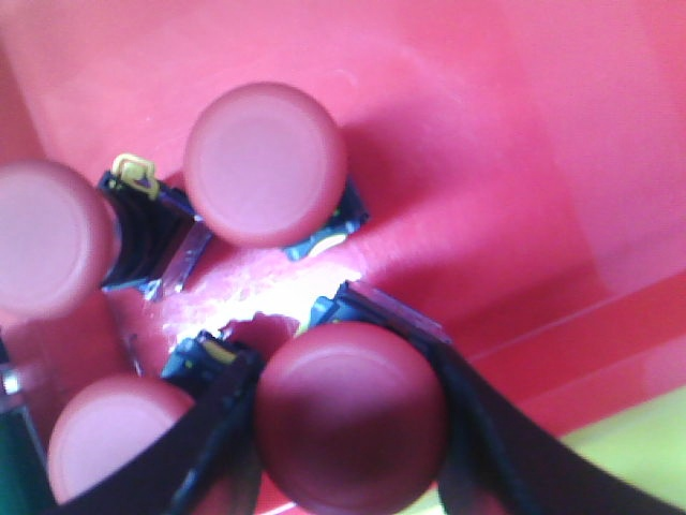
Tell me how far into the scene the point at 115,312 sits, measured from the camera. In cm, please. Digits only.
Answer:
20.4
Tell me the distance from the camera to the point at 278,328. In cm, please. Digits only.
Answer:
19.7
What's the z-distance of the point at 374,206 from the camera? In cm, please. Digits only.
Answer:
19.5
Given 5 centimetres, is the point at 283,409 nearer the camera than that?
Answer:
no
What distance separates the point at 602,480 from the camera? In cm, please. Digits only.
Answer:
6.6
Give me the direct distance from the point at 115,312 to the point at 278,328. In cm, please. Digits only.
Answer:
6.4
